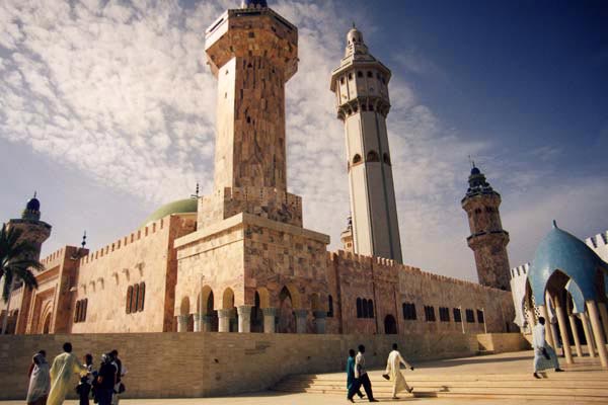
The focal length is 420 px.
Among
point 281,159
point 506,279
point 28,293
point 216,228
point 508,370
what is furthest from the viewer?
point 506,279

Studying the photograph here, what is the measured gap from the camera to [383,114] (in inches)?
1388

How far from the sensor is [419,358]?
17250 millimetres

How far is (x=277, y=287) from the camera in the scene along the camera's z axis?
1455 cm

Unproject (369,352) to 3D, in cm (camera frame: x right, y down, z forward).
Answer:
(233, 535, 1484)

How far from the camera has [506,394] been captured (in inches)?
317

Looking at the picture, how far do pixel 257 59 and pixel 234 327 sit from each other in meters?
11.7

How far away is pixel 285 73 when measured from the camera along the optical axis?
20594mm

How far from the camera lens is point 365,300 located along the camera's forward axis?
76.1 ft

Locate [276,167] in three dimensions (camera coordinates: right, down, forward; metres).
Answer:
(-1.19, -1.49, 17.73)

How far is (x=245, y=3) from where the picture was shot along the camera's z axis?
1964cm

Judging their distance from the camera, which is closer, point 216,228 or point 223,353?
point 223,353

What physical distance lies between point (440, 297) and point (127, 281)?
2128 cm

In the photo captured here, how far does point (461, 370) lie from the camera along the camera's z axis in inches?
442

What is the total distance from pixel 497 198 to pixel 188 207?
35990 mm

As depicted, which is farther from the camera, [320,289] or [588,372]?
[320,289]

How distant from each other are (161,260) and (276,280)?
20.8ft

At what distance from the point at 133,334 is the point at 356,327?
1376 cm

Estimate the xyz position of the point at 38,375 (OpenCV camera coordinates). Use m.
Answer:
(-4.55, 2.96, 7.14)

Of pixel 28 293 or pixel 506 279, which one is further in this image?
pixel 506 279

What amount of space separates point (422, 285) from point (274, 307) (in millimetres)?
17196

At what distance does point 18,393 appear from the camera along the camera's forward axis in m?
10.2

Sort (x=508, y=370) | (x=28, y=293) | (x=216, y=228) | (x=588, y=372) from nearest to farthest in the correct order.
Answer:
1. (x=588, y=372)
2. (x=508, y=370)
3. (x=216, y=228)
4. (x=28, y=293)
